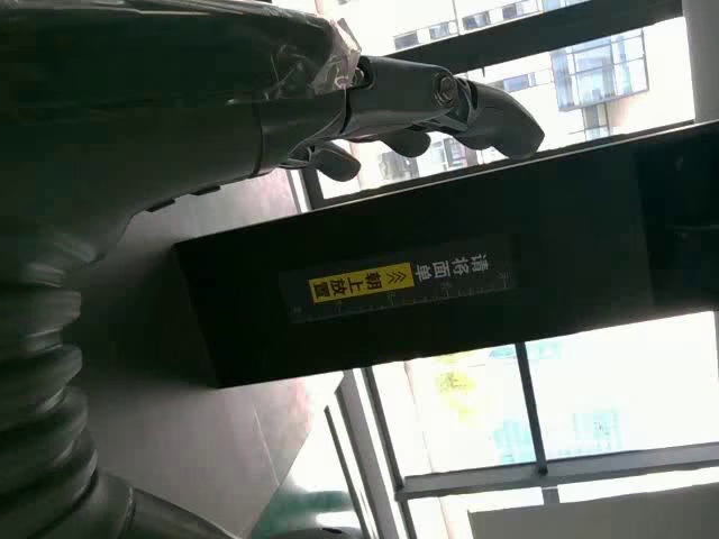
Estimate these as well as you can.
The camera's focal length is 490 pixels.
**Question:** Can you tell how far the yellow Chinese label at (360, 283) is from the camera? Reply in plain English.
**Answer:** 38.2 centimeters.

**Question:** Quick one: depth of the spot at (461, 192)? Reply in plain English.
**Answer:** 34.9 centimeters, roughly.

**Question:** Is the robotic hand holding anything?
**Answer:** Nothing is clearly in its grip.

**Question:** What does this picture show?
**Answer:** A dark robotic hand with a ribbed wrist is seen beside a long black panel bearing a label with Chinese writing, with bright windows behind.

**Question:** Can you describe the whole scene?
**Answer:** The view is tilted sideways, with a dark grey robotic hand and its ribbed wrist on the left. A long black panel with Chinese text, partly on a yellow background, crosses the middle. Behind it are a grey floor and large bright windows, with buildings visible outside.

